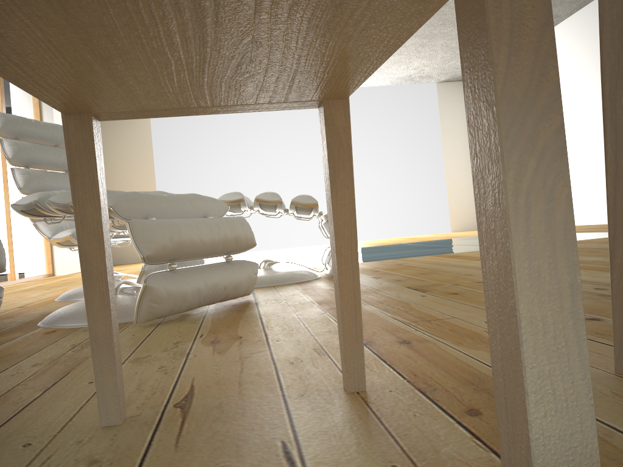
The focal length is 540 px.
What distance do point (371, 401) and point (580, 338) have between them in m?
0.43

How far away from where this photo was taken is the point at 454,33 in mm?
6508

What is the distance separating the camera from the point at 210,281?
168 cm

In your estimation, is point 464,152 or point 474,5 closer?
point 474,5

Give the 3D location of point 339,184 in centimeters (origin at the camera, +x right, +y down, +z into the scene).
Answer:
(4, -4, 70)

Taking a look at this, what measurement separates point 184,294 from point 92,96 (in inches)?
41.4

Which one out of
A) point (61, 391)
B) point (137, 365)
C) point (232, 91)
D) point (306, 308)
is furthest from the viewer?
point (306, 308)

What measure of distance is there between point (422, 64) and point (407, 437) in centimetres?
768

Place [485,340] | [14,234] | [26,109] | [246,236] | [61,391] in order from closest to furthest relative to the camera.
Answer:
1. [61,391]
2. [485,340]
3. [246,236]
4. [14,234]
5. [26,109]

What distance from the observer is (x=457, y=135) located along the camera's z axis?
8788mm

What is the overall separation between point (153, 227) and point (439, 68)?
721 cm

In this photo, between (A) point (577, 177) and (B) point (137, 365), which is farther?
(A) point (577, 177)

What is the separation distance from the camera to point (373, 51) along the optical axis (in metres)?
0.52

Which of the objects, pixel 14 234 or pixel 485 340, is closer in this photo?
pixel 485 340

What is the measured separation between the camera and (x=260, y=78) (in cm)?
57

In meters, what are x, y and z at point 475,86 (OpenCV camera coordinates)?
(0.10, -0.08, 0.32)

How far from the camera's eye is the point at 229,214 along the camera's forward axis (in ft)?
8.91

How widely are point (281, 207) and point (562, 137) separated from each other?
6.93ft

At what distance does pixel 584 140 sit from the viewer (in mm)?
6239

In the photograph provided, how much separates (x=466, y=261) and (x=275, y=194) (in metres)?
1.06

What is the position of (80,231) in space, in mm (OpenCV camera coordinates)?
(-282, 17, 658)

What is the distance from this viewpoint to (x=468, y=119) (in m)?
0.33

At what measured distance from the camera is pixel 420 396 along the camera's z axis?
69 centimetres
